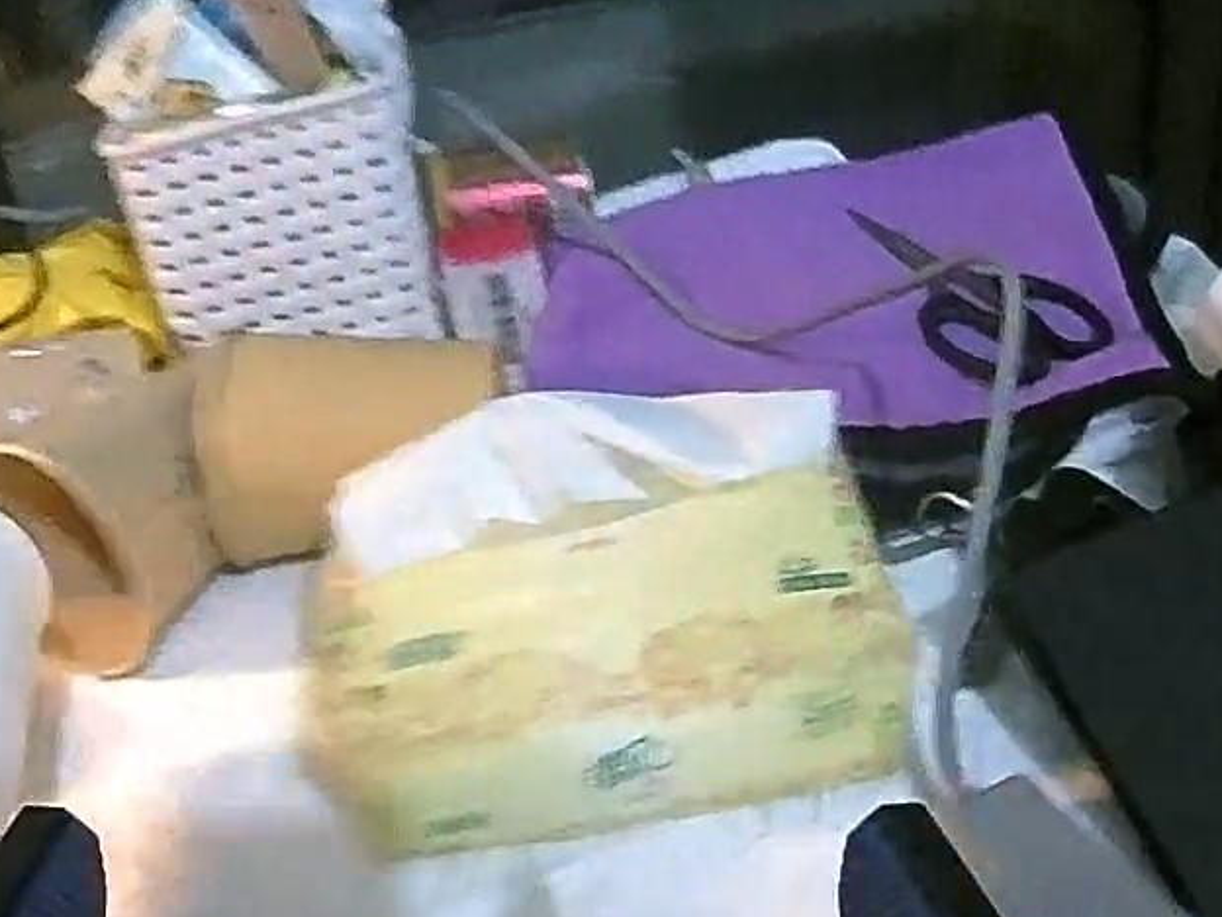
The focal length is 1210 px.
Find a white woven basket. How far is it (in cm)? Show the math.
Pixel: (286, 216)
Endpoints: (138, 246), (421, 205)
Apparent size = sqrt((421 - 138)^2 + (246 - 205)^2) = 286 px
Actual size ≈ 9.7 cm
Depth = focal length * actual size / apparent size = 1210 * 9.7 / 286 = 41.0 cm
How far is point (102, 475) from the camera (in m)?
0.307
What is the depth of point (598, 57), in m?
0.677
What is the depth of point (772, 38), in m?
0.735
